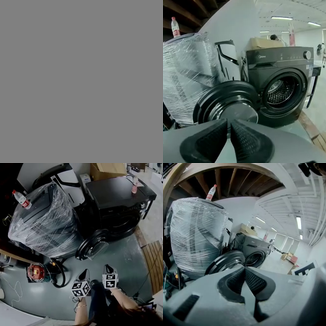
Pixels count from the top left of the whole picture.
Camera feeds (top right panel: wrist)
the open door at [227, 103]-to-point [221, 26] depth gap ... 108 cm
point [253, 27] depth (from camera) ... 163 cm
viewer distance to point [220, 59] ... 125 cm
